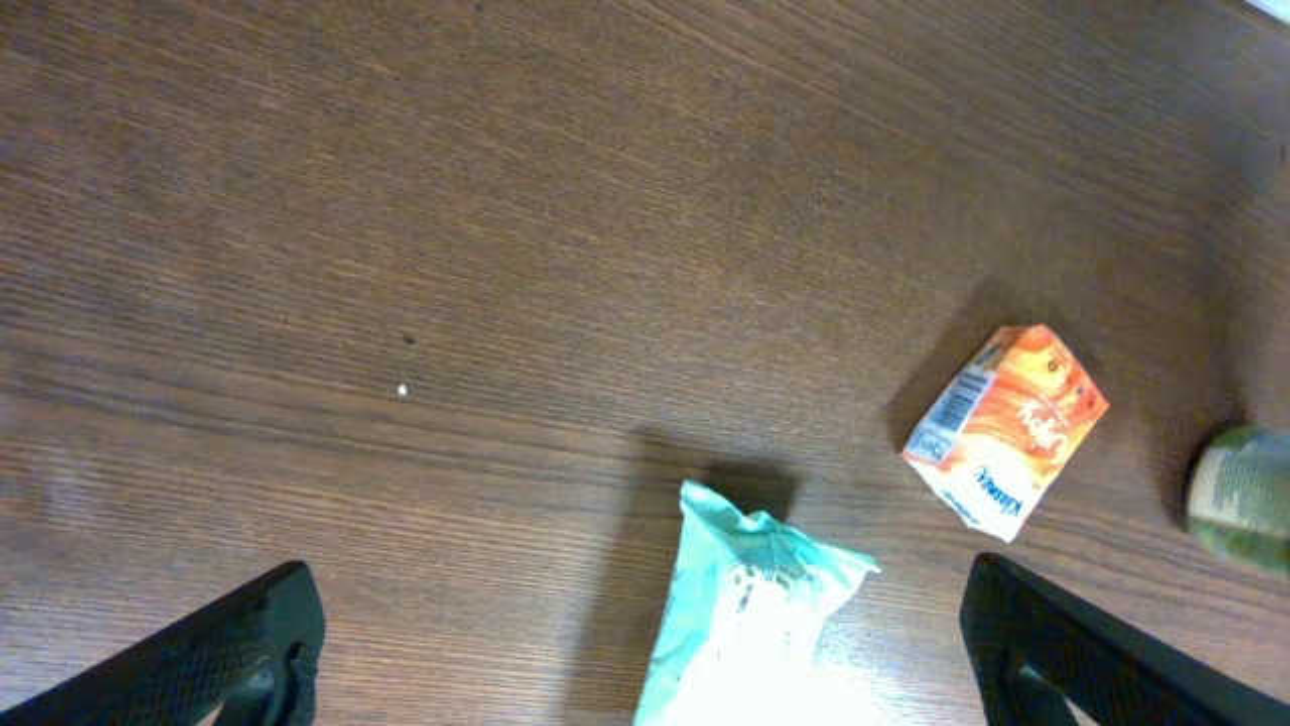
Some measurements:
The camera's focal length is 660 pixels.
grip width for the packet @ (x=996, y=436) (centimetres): 5.6
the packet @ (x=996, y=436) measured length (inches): 3.1
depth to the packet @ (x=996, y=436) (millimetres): 256
